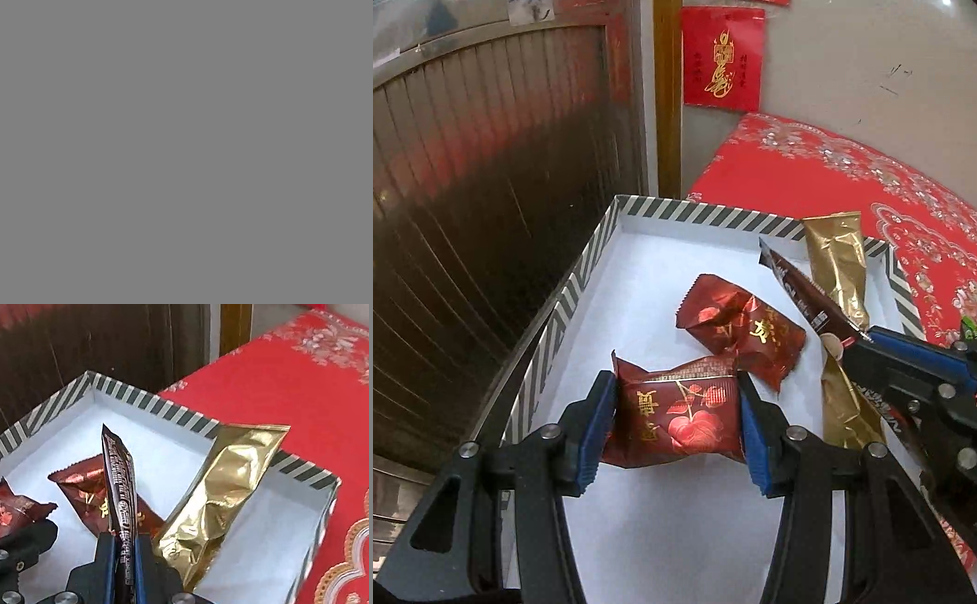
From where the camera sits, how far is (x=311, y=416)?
27.9 cm

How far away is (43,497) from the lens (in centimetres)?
20.4

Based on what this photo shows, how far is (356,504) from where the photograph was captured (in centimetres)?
21.0

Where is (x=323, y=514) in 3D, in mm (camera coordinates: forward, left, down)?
(173, -90, 36)

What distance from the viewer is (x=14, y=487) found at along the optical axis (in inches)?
8.20

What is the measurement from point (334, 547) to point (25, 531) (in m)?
0.195

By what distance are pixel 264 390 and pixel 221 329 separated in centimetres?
39.3

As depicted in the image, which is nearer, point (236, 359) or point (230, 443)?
point (230, 443)

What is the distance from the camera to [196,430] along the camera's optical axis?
0.730 ft

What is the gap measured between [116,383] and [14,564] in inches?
6.85

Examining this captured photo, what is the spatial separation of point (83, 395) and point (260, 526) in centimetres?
18.7

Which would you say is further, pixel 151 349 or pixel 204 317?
pixel 204 317

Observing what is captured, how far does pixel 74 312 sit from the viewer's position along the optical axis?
39.3 centimetres

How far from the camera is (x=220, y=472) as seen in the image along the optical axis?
0.541 ft

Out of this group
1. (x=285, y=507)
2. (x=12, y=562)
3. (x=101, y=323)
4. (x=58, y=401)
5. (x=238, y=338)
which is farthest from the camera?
(x=238, y=338)

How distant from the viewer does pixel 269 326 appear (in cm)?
64.8

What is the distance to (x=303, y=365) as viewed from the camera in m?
0.347

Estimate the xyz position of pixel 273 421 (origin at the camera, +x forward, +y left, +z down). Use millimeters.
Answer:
(272, -85, -30)

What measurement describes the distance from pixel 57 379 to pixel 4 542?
0.373m

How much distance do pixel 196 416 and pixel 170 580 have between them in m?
0.140

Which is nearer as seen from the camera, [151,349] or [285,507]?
[285,507]

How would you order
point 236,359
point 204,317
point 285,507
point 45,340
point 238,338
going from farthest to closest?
1. point 238,338
2. point 204,317
3. point 45,340
4. point 236,359
5. point 285,507

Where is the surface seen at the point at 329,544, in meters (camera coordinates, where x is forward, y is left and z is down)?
(0.188, -0.105, 0.061)
